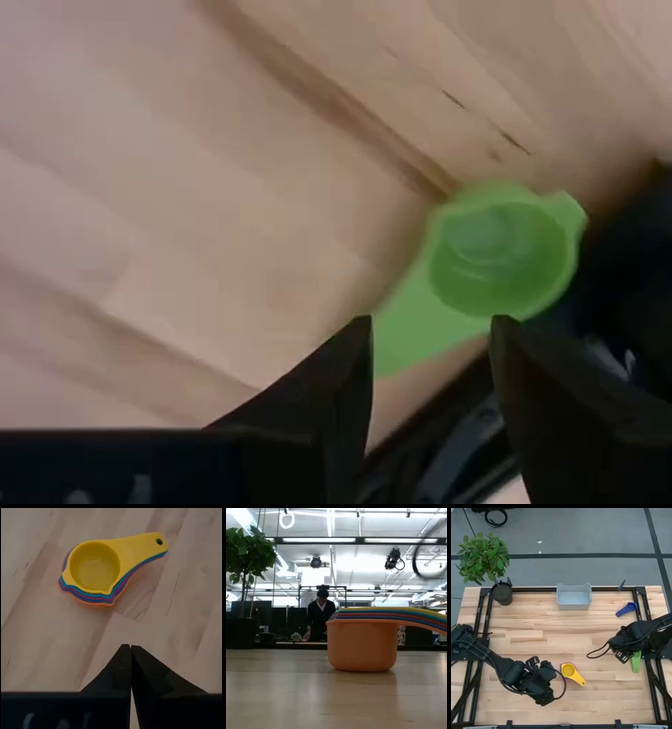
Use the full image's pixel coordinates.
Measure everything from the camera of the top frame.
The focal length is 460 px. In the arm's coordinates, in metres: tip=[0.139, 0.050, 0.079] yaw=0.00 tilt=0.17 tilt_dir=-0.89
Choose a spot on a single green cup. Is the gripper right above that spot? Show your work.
Single green cup: pixel (500, 264)
Going straight down, the gripper lands at: (392, 191)
Gap right in the image ≈ 0.047 m
Gap up in the image ≈ -0.032 m
Image right, in the arm's axes = (cos(yaw), sin(yaw)) = (cos(0.00), sin(0.00)) = (1.000, 0.000)
Image up, in the arm's axes = (-sin(yaw), cos(yaw)) = (0.000, 1.000)
Move = gap right × image right + gap up × image up = 0.047 × (1.000, 0.000) + (-0.032) × (0.000, 1.000) = (0.047, -0.032) m
Goal = tip + move = (0.139, 0.050) + (0.047, -0.032) = (0.186, 0.018) m
Distance to move = √(0.047² + (-0.032)²) = 0.057 m
Lined up (within 0.02 m)? 0.057 ≥ 0.02, so no
